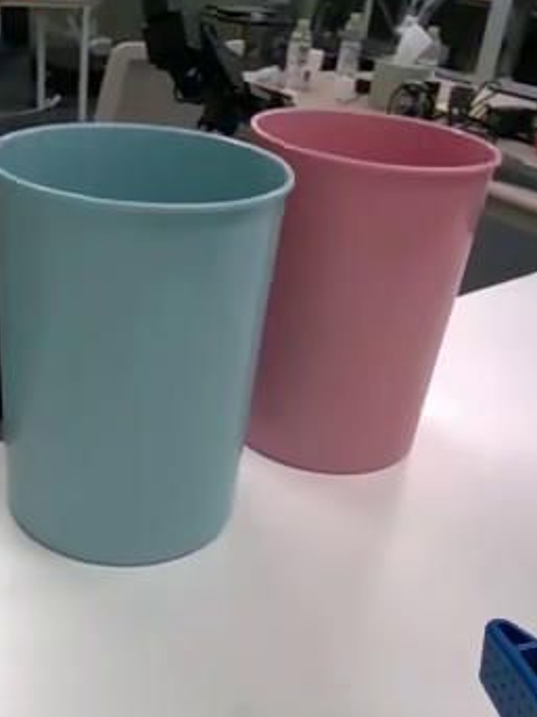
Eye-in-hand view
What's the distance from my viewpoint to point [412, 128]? 0.624 metres.
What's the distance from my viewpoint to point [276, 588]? 0.480 metres.
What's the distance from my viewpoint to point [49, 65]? 6.034 metres.
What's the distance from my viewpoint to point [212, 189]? 0.510 metres.
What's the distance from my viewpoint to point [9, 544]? 0.478 metres.
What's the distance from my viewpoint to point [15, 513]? 0.493 metres.
